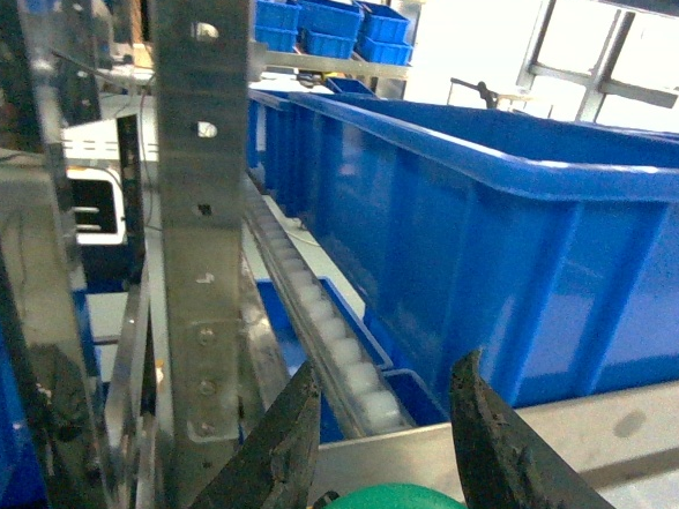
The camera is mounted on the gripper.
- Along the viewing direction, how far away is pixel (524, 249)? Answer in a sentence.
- From where the picture was taken, pixel (524, 249) is about 23.6 cm away.
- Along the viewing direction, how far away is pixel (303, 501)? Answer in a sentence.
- From where the picture was taken, pixel (303, 501) is about 8.0 cm away.
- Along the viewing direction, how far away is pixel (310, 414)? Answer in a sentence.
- From where the picture was taken, pixel (310, 414) is about 8.1 cm away.
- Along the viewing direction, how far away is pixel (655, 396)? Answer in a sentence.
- From where the picture was taken, pixel (655, 396) is about 32.0 cm away.
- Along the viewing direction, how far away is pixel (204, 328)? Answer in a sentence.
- From where the picture was taken, pixel (204, 328) is about 32.0 cm away.
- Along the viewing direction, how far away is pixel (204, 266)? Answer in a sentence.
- From where the picture was taken, pixel (204, 266) is about 29.7 cm away.
